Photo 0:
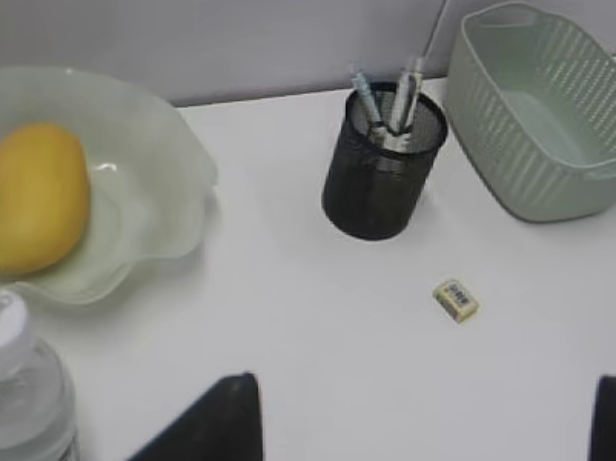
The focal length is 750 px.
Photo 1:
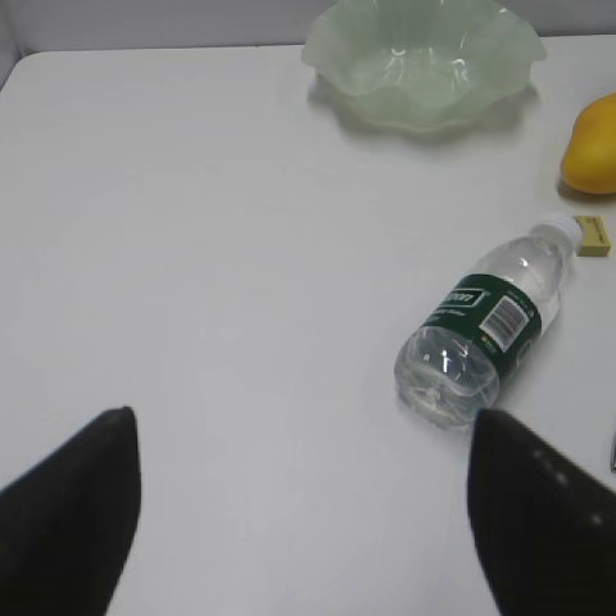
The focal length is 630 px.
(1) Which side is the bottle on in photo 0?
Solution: left
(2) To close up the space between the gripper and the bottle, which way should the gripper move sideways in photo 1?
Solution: right
